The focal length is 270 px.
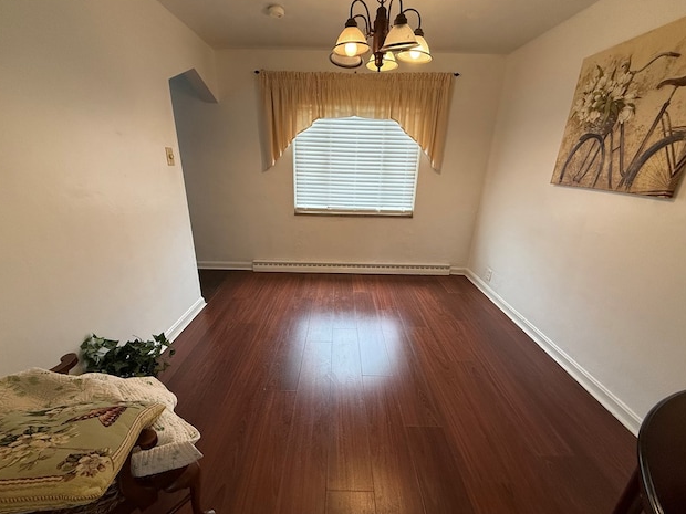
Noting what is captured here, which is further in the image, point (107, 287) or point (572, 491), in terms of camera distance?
point (107, 287)

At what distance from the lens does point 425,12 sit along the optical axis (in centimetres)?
199

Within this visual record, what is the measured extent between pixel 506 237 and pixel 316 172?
2.09 m

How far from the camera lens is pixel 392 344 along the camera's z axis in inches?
84.5

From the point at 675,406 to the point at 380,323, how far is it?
180 cm

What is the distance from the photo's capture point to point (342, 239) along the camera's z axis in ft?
11.0

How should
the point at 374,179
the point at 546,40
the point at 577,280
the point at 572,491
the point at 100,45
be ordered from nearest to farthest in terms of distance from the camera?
the point at 572,491 < the point at 100,45 < the point at 577,280 < the point at 546,40 < the point at 374,179

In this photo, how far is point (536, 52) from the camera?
2362mm

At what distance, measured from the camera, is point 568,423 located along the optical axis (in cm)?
153

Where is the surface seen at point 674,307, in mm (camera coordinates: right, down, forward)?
(1600, 247, 1357)

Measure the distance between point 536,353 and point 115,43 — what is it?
134 inches

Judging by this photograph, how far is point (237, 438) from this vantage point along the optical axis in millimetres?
1371

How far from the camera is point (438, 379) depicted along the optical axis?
1.80m

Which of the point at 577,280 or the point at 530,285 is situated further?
the point at 530,285

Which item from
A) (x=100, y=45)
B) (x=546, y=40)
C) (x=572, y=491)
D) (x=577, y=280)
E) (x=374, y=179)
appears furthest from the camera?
(x=374, y=179)

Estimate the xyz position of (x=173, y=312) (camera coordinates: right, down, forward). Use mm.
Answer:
(-1356, 442, 2165)

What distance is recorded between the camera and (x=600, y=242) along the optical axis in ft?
5.71

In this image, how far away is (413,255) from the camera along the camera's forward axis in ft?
11.3

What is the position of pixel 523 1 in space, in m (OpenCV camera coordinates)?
(1.19, -1.68, 1.83)

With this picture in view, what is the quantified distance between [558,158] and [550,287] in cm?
97

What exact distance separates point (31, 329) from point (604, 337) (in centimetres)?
293

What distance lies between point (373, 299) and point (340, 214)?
107cm
